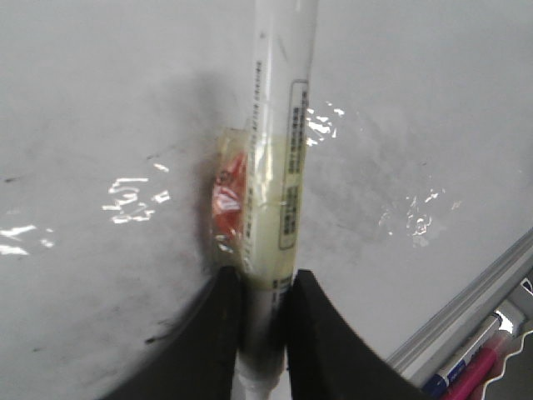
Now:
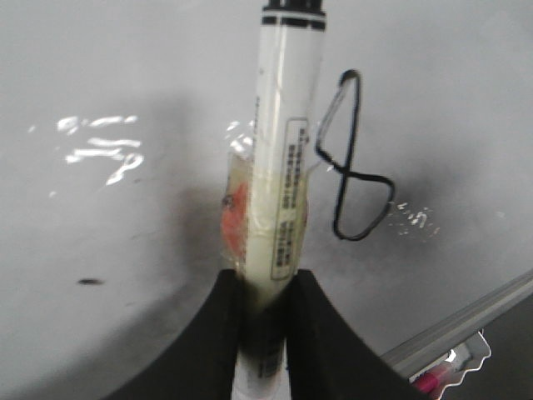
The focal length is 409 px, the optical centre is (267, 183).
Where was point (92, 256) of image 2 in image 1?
out of view
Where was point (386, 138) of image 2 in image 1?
[348, 79]
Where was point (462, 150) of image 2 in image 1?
[447, 80]
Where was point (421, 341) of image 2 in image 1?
[458, 311]
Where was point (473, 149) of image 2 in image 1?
[459, 77]
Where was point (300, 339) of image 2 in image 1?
on the gripper
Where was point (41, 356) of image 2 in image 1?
out of view
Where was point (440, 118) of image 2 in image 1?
[409, 47]
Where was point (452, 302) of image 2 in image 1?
[484, 259]
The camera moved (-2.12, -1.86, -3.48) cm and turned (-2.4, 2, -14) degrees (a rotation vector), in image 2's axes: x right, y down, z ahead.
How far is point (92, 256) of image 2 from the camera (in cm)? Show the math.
In image 1: out of view, so can't triangulate
Depth ≈ 12.2 cm
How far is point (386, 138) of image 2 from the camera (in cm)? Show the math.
In image 1: (348, 79)
Lens distortion: small
Corrected for the turn = (348, 79) rotated by (2.4, -2, 14) degrees = (359, 83)
Shift in y = 83 - 138 = -55 px
Pixels from centre = 83 - 183 = -100 px
Depth = (focal length * move down - pixels from centre * move ahead) / shift = (409 * (-1.86) - (-100) * (-3.48)) / (-55) = (-760.74 - 348) / (-55) = -1108.74 / (-55) = 20.2 cm
